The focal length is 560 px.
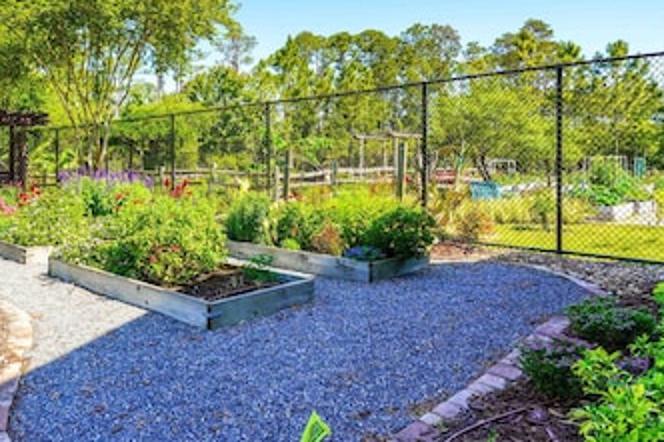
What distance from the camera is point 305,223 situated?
6611mm

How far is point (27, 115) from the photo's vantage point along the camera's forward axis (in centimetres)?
1168

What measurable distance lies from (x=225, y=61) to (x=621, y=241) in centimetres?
2689

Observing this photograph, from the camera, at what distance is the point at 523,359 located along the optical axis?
10.3ft

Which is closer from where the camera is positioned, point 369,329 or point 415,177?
point 369,329

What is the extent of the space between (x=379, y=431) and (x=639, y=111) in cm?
1246

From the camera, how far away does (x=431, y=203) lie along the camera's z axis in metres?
8.64

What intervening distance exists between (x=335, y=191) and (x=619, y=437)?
8.61 m

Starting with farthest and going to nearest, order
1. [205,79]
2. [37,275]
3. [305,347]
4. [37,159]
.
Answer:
1. [205,79]
2. [37,159]
3. [37,275]
4. [305,347]

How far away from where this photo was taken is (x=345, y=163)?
86.7ft

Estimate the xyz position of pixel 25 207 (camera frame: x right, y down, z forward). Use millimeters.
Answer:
(-4338, -199, 7301)

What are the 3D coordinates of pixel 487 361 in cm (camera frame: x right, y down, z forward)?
(90, 84, 369)

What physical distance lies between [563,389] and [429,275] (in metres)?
3.31

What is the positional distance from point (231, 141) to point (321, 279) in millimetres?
17784

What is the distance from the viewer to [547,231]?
10.1 m

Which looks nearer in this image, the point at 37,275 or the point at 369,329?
the point at 369,329

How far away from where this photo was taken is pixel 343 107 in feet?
92.9

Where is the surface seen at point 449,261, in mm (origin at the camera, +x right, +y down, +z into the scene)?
(1297, 446, 6924)

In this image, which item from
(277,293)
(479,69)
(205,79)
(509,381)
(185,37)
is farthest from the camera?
(479,69)

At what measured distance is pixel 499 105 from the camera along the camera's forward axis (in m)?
18.6

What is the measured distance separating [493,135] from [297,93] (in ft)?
37.2

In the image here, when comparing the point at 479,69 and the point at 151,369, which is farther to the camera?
the point at 479,69

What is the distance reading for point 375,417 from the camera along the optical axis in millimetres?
2854
